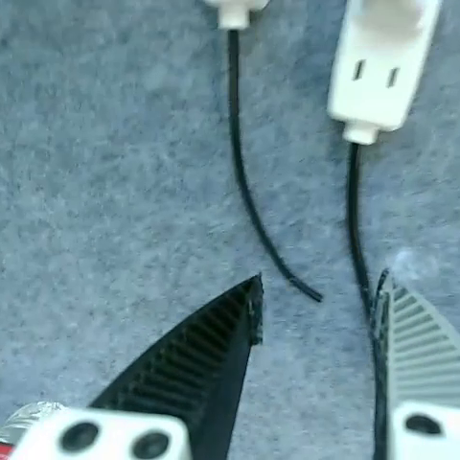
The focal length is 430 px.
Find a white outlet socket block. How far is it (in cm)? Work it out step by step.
Pixel: (386, 34)
Edge pixels: (336, 57), (420, 76)
Size in the image = sqrt((420 - 336)^2 + (76 - 57)^2) = 86 px
Real size: about 3.0 cm
Distance = focal length * real size / size in the image = 430 * 3.0 / 86 = 15.0 cm
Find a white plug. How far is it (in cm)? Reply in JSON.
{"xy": [229, 16], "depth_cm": 15.9}
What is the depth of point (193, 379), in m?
0.091
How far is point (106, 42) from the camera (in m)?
0.182
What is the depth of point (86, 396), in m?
0.252
